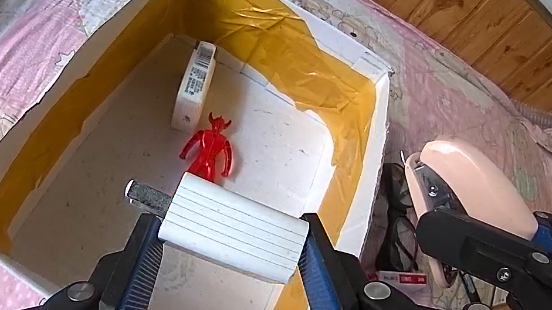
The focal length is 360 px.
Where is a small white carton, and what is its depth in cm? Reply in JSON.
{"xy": [195, 86], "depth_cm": 31.9}
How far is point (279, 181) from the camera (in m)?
0.36
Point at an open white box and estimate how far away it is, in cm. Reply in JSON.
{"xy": [375, 106], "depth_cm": 31.5}
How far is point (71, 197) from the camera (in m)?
0.29
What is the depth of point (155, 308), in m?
0.26
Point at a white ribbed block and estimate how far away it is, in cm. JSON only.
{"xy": [237, 235], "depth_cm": 10.2}
